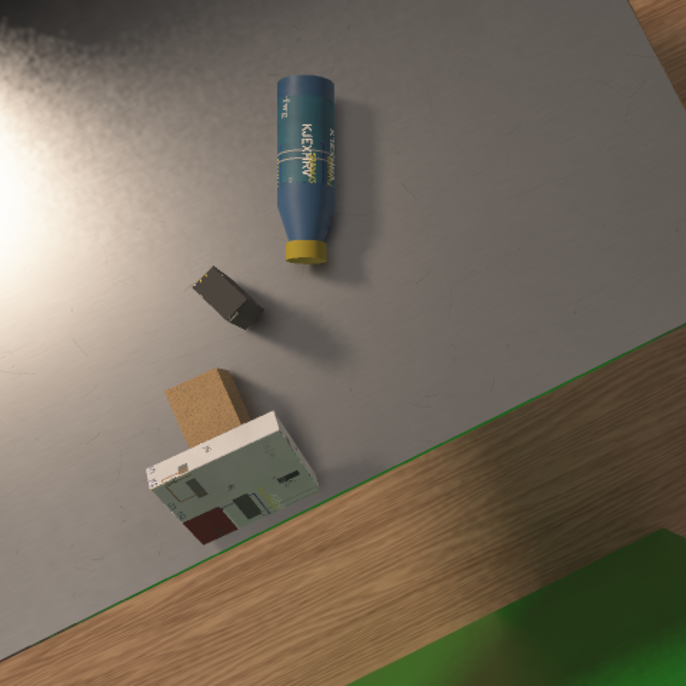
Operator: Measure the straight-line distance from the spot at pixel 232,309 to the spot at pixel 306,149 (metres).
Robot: 0.13 m
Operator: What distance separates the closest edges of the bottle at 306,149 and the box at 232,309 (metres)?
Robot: 0.04 m
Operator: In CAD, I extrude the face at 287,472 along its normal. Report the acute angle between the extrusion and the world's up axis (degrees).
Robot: 51°
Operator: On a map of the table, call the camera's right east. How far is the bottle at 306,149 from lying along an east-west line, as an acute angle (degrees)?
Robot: 90°
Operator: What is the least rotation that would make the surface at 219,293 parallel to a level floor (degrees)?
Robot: 0°
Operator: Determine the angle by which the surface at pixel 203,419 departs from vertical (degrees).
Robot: 90°
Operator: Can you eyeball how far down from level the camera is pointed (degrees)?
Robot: 84°
